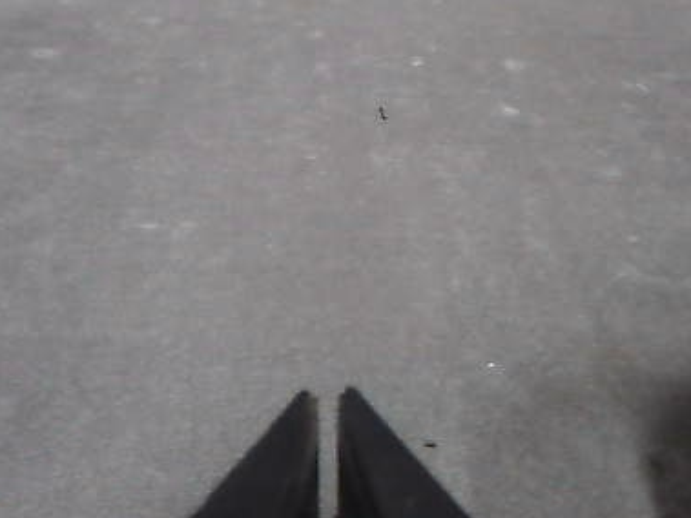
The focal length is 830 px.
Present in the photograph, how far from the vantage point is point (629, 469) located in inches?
10.70

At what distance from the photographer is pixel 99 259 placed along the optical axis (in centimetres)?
34.0

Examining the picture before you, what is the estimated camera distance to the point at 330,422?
0.907 ft

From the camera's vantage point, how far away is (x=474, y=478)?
0.263 meters

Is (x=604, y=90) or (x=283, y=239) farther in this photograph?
(x=604, y=90)

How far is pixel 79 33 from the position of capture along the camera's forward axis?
0.537 meters

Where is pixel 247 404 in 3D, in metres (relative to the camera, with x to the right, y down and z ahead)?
(-0.033, 0.049, 0.281)

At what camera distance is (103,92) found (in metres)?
0.469

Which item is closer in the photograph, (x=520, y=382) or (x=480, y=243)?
(x=520, y=382)

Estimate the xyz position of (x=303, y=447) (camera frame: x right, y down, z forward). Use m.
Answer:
(-0.005, 0.023, 0.103)

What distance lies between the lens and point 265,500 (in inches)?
3.58

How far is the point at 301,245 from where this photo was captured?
359 mm

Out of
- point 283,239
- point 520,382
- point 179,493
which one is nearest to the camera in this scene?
point 179,493

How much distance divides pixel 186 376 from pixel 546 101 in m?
0.308

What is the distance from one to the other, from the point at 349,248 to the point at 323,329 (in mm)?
55

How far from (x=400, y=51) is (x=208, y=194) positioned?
8.65 inches

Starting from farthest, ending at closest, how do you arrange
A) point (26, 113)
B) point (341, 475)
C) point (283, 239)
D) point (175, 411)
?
1. point (26, 113)
2. point (283, 239)
3. point (175, 411)
4. point (341, 475)

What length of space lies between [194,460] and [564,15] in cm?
49.6

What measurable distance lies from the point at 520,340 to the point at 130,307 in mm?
150

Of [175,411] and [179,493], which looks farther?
[175,411]

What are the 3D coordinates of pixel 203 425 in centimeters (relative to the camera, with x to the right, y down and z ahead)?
(-4.6, 5.4, 27.2)

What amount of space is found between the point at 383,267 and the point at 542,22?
0.348m

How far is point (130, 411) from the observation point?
0.902 feet
